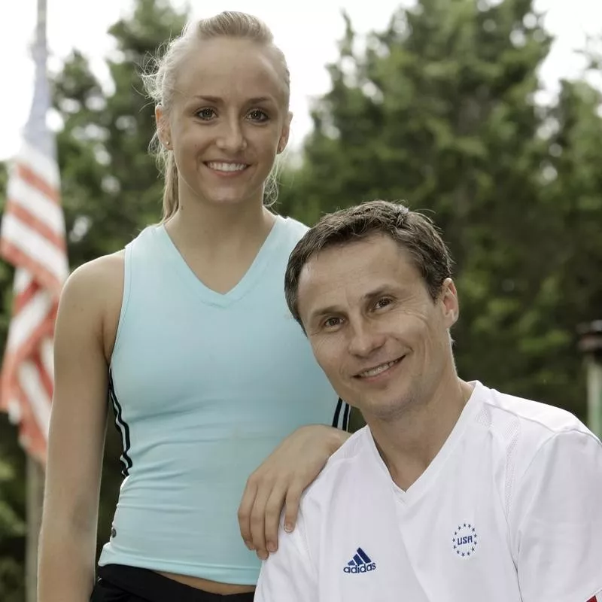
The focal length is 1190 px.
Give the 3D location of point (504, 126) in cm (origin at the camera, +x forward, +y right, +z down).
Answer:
(2205, 376, -323)

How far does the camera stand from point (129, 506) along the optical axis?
2855 millimetres

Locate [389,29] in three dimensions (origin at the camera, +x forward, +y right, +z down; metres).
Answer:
(24.70, 1.83, -5.62)

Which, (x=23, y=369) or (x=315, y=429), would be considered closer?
(x=315, y=429)

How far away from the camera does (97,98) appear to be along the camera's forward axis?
2308 centimetres

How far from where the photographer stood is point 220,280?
291 centimetres

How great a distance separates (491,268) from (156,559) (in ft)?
63.5

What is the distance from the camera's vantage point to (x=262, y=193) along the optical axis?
9.93 feet

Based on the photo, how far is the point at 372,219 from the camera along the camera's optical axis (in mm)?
2729

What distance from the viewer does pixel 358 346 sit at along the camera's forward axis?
2615mm

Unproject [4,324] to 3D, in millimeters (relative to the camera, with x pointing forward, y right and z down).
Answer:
(20375, -5056, 405)

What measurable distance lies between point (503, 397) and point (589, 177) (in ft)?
64.6

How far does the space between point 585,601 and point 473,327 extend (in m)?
18.7

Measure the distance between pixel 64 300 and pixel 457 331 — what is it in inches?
729

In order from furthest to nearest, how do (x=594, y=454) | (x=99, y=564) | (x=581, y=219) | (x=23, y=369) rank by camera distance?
(x=581, y=219)
(x=23, y=369)
(x=99, y=564)
(x=594, y=454)

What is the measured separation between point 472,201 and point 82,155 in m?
7.34

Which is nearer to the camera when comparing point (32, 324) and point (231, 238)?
point (231, 238)

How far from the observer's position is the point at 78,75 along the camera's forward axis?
2269cm

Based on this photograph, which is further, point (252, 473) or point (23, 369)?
point (23, 369)

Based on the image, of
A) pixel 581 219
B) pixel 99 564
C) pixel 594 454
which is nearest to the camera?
pixel 594 454

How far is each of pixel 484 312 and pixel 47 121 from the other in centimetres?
985

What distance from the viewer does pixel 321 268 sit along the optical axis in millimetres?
2705

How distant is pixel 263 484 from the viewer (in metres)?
2.69
